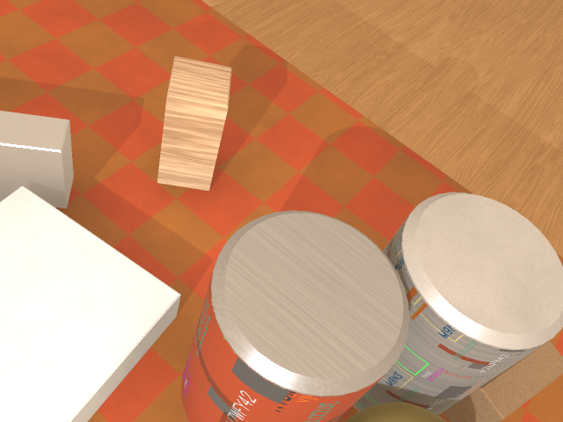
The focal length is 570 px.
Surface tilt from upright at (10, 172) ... 0 degrees
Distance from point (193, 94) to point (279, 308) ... 14.7 cm
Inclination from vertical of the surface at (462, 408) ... 0 degrees
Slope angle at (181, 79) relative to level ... 0 degrees
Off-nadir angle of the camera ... 39 degrees
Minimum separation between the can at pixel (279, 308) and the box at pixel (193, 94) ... 9.0 cm
